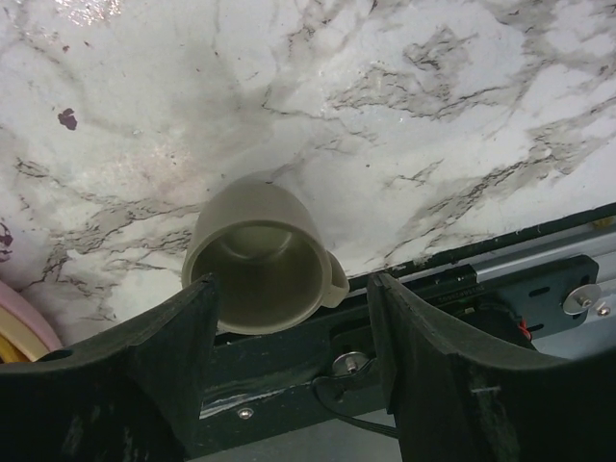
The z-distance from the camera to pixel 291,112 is 18.5 centimetres.
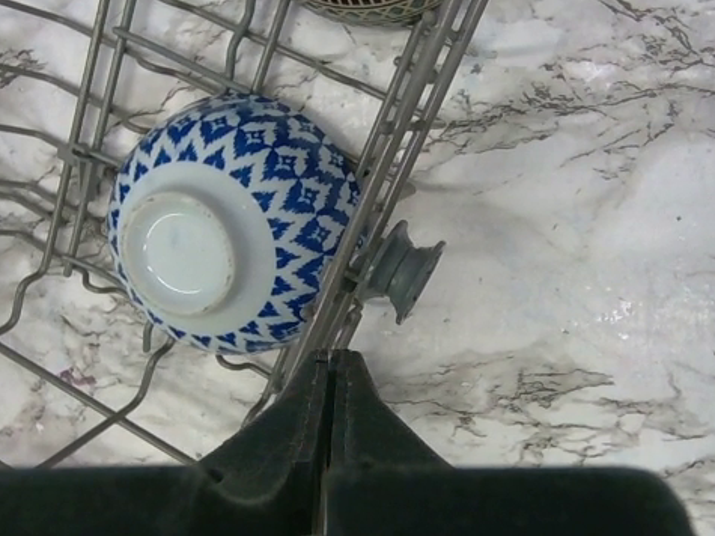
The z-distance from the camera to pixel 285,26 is 25.6 centimetres.
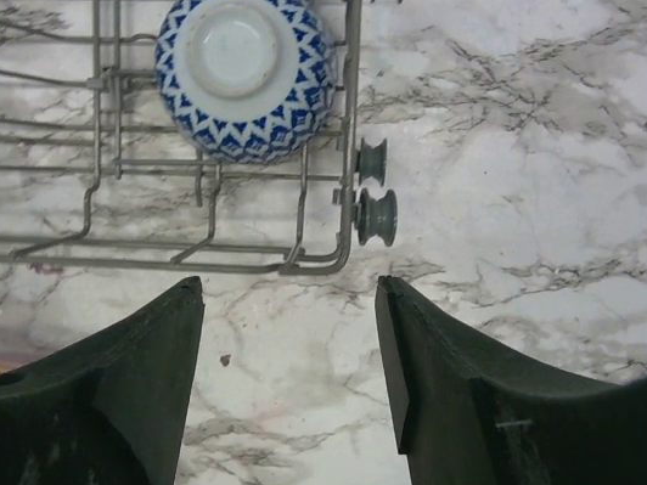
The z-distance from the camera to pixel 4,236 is 33.4 centimetres.
